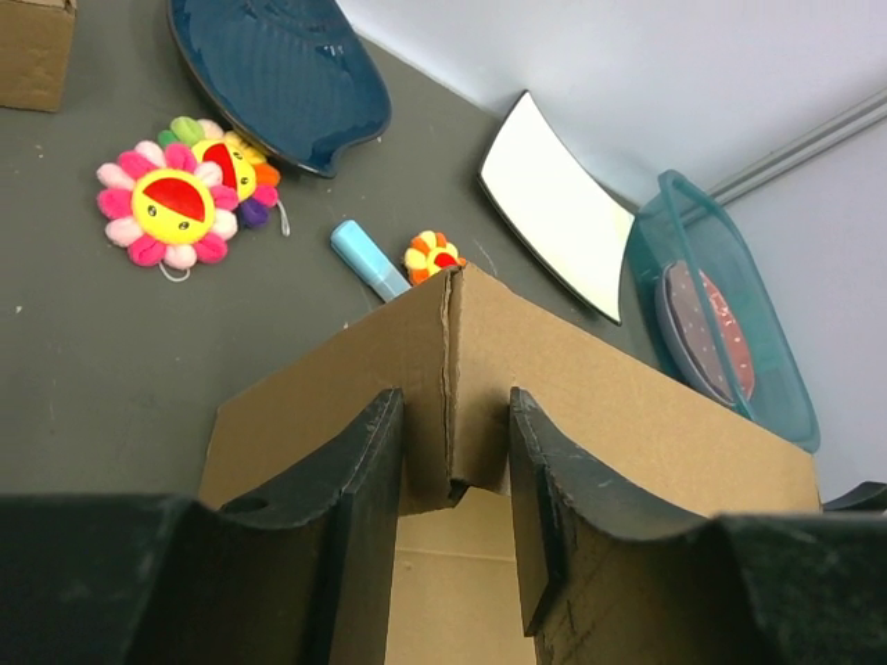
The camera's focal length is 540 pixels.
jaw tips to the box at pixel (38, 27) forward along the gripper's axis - 17.1 centimeters
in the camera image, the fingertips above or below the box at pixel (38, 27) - below
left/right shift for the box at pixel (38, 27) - 18.3 centimeters left
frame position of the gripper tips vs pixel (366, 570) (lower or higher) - higher
